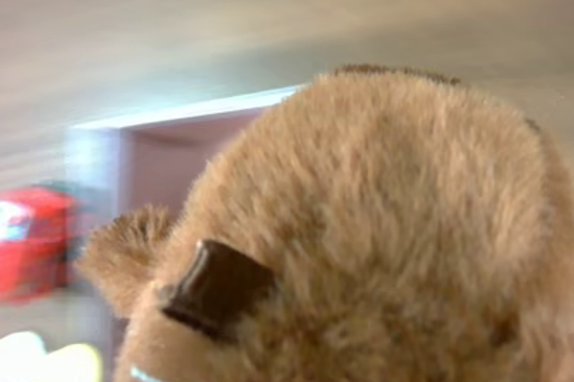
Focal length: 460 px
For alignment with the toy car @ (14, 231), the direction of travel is left.
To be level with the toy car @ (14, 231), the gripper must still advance 9.4 inches.
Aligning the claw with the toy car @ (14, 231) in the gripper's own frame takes 10.3 inches to the left and 4.6 inches down.
